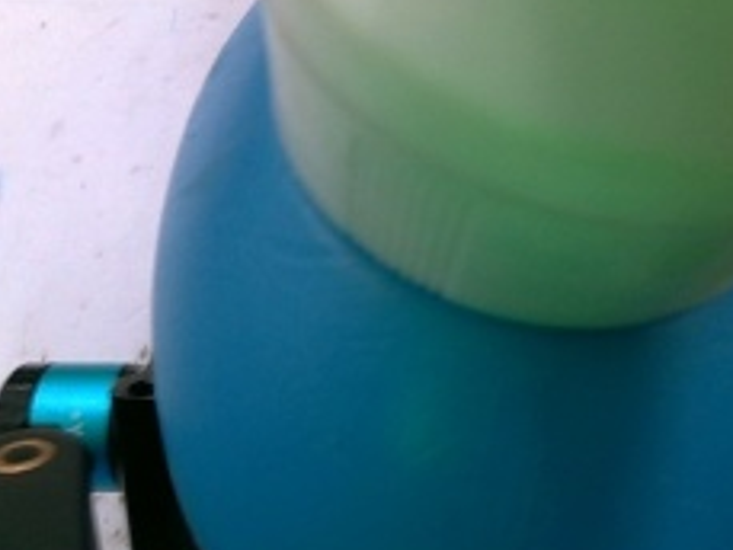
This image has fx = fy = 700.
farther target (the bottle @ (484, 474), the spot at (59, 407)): The spot at (59, 407)
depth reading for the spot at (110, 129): 0.259 m
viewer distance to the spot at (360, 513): 0.063 m
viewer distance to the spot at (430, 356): 0.063 m
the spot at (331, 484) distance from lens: 0.063 m
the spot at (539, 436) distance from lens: 0.063 m
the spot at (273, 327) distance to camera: 0.065 m
